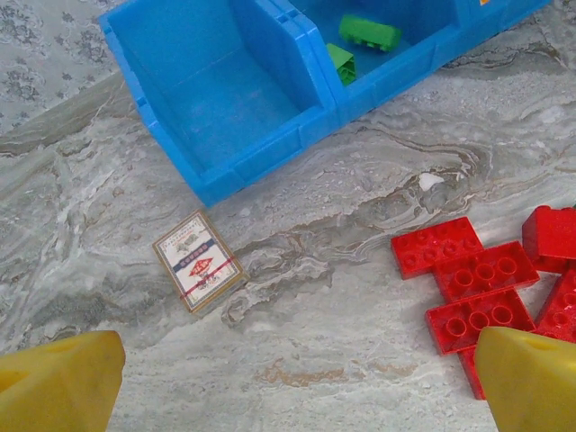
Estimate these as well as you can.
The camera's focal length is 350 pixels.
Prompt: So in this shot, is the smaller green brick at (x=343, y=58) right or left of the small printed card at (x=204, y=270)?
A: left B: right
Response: B

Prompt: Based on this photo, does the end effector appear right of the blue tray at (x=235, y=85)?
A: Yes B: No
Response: A

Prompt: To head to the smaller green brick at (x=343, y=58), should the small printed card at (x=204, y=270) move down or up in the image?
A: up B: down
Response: A

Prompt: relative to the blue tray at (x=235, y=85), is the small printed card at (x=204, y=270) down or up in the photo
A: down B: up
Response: A

